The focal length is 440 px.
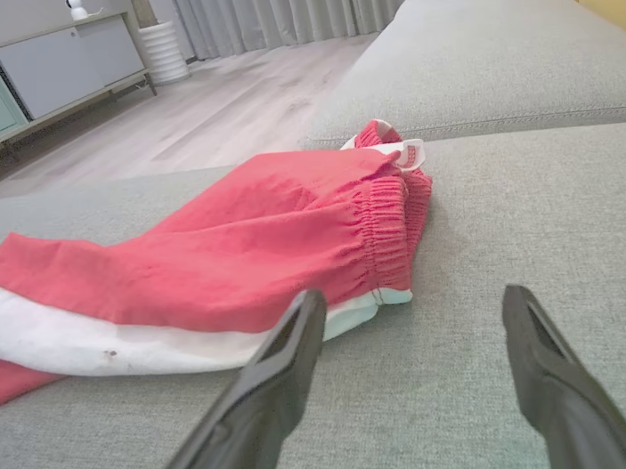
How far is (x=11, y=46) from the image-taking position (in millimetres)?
2245

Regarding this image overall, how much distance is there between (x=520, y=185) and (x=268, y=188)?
0.528ft

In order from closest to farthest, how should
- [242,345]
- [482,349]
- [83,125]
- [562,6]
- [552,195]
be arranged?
[482,349]
[242,345]
[552,195]
[562,6]
[83,125]

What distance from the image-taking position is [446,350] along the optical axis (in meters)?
0.179

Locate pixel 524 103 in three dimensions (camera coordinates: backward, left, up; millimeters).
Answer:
(-521, -263, 166)

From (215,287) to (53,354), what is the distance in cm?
9.0

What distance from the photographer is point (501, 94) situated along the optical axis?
0.543m

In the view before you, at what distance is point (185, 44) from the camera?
402.3 cm

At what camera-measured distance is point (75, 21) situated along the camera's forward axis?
2.573 m

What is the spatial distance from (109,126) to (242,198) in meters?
2.630

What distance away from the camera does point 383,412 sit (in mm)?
167

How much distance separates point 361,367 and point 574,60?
23.22 inches

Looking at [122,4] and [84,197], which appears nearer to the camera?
[84,197]

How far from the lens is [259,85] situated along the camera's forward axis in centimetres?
265.6

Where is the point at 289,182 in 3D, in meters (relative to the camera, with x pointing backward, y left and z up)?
(-0.240, 0.011, 0.027)

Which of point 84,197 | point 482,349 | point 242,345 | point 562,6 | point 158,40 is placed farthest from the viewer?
point 158,40

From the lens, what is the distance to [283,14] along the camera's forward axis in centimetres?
366.0

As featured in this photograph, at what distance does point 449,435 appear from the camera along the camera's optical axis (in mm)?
150

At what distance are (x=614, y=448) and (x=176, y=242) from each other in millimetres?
213

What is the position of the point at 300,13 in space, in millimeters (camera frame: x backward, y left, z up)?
(-3615, 79, 1708)

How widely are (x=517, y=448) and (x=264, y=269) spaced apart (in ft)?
0.415

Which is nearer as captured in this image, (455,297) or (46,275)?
(455,297)

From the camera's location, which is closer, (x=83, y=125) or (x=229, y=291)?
(x=229, y=291)
